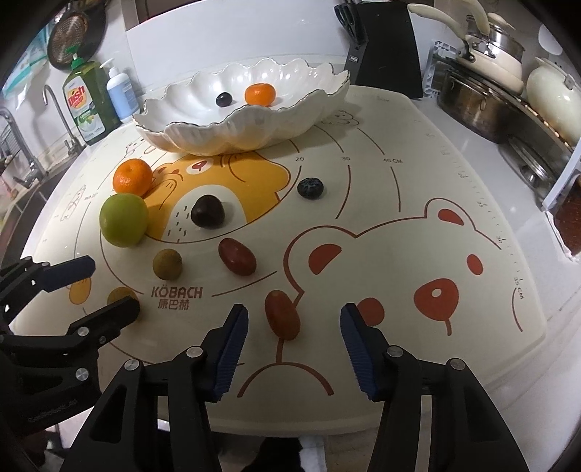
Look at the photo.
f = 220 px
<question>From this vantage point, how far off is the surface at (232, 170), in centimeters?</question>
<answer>The camera is 21.3 cm from the surface at (232, 170).</answer>
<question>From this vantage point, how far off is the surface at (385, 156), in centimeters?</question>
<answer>The camera is 22.4 cm from the surface at (385, 156).</answer>
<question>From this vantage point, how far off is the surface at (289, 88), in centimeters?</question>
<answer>The camera is 29.2 cm from the surface at (289, 88).</answer>
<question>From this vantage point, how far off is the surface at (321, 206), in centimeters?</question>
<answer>The camera is 18.2 cm from the surface at (321, 206).</answer>
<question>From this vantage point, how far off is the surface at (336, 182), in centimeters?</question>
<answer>The camera is 19.8 cm from the surface at (336, 182).</answer>
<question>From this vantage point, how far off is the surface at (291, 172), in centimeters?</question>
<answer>The camera is 20.7 cm from the surface at (291, 172).</answer>
